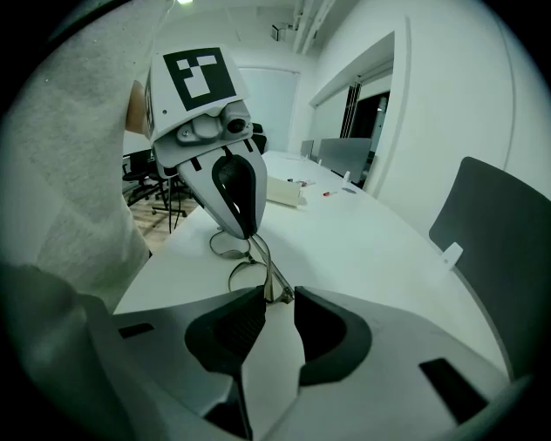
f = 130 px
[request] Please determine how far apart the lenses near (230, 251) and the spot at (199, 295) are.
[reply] Around 70mm
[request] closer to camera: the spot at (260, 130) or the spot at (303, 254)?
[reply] The spot at (303, 254)
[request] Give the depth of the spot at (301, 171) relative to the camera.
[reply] Around 731mm
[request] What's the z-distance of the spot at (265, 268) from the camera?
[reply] Around 157mm
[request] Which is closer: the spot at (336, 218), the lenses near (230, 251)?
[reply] The lenses near (230, 251)
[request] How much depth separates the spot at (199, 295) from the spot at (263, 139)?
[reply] Around 2133mm
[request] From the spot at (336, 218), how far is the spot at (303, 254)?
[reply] Around 160mm
